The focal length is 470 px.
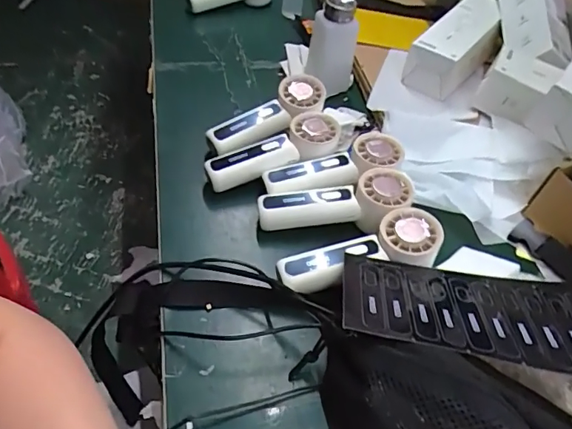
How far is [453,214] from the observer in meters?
0.520

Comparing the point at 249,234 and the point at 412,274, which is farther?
the point at 249,234

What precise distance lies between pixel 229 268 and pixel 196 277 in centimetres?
3.4

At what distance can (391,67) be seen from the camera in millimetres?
682

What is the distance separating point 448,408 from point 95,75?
1956mm

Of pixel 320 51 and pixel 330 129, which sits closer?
pixel 330 129

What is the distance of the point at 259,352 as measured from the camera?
396 millimetres

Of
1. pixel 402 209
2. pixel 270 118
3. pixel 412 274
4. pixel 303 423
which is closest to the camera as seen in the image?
pixel 303 423

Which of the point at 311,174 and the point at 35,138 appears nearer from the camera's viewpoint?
the point at 311,174

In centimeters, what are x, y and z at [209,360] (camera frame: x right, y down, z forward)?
(-6.5, 12.3, 39.4)

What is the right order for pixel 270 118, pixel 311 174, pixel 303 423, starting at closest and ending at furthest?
1. pixel 303 423
2. pixel 311 174
3. pixel 270 118

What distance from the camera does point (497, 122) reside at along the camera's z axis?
0.607m

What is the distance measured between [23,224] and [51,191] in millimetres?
147

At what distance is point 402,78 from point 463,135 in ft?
0.432

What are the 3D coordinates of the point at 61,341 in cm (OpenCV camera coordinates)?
(-15.9, 9.0, 33.3)

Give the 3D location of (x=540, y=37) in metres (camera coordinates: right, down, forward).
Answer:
(0.355, -0.247, 0.655)

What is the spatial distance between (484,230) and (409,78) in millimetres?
266

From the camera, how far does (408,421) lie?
0.991ft

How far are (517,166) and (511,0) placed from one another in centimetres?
32.0

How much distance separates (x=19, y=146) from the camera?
4.821 ft

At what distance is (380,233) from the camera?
443 mm

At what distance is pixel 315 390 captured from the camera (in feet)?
1.254

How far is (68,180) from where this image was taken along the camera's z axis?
141.8cm
